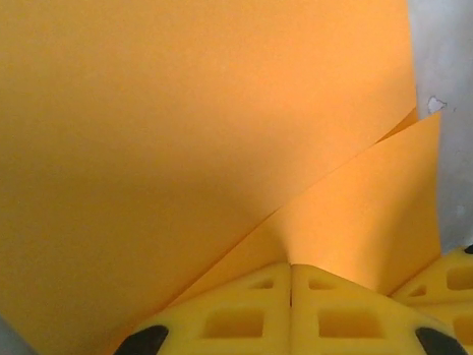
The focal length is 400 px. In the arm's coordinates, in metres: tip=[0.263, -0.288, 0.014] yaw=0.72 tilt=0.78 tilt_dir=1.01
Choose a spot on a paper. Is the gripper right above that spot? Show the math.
Paper: at (171, 73)
Where the gripper would land: (285, 281)
Offset right in the image ≈ -0.025 m
Offset up in the image ≈ 0.050 m
Image right, in the arm's axes = (cos(yaw), sin(yaw)) = (cos(0.72), sin(0.72)) = (0.752, 0.659)
Image up, in the arm's axes = (-sin(yaw), cos(yaw)) = (-0.659, 0.752)
Move = offset right · image right + offset up · image up = -0.025 · (0.752, 0.659) + 0.050 · (-0.659, 0.752) = (-0.052, 0.021) m
Goal = tip + move = (0.263, -0.288) + (-0.052, 0.021) = (0.211, -0.267) m
Distance to move = √((-0.052)² + 0.021²) = 0.056 m
Lined up (within 0.02 m)? 0.056 ≥ 0.02, so no
